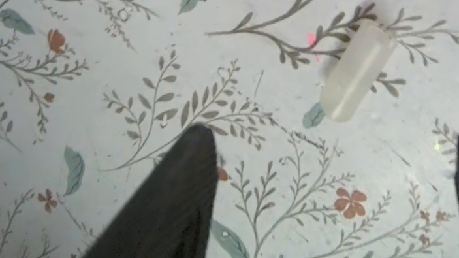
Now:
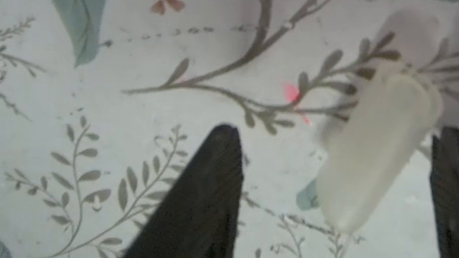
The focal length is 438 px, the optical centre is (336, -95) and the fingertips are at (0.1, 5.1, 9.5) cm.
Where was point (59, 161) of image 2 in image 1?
[146, 84]
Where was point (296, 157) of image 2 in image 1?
[307, 86]
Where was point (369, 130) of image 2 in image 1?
[353, 65]
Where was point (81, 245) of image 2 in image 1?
[142, 158]
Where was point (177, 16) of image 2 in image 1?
out of view
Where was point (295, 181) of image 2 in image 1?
[304, 105]
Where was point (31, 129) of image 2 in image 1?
[134, 58]
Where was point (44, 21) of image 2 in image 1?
out of view
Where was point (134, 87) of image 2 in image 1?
[213, 30]
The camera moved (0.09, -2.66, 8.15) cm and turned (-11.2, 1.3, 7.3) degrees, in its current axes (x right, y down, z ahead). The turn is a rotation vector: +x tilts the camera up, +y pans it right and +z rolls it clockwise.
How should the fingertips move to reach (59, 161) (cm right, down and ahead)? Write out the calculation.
Match in image 1: (146, 84)
Lens distortion: small
Corrected for the turn = (146, 84) rotated by (11.2, -1.3, -7.3) degrees = (164, 13)
Shift in y = 13 - 161 = -148 px
Pixels from centre = 13 - (-95) = 108 px
Depth = (focal length * move down - pixels from centre * move ahead) / shift = (438 * (-2.66) - 108 * 8.15) / (-148) = (-1165.08 - 880.2) / (-148) = -2045.28 / (-148) = 13.8 cm
Right of the camera ~ -8.7 cm
Down from the camera ~ 7.5 cm
From the fingertips = (right, down, depth) - fingertips = (-8.7, 7.5, 13.8) - (0.1, 5.1, 9.5) = (-8.8, 2.4, 4.3) cm
Is that point where the fingertips would close? no
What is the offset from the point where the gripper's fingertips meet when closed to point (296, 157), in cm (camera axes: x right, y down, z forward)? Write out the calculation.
Match in image 1: (307, 86)
Lens distortion: small
Corrected for the turn = (307, 86) rotated by (11.2, -1.3, -7.3) degrees = (316, -5)
Shift in y = -5 - 157 = -162 px
Pixels from centre = -5 - (-95) = 90 px
Depth = (focal length * move down - pixels from centre * move ahead) / shift = (438 * (-2.66) - 90 * 8.15) / (-162) = (-1165.08 - 733.5) / (-162) = -1898.58 / (-162) = 11.7 cm
Right of the camera ~ -1.1 cm
Down from the camera ~ 6.3 cm
From the fingertips = (right, down, depth) - fingertips = (-1.1, 6.3, 11.7) - (0.1, 5.1, 9.5) = (-1.2, 1.2, 2.2) cm
Is that point where the fingertips would close? no
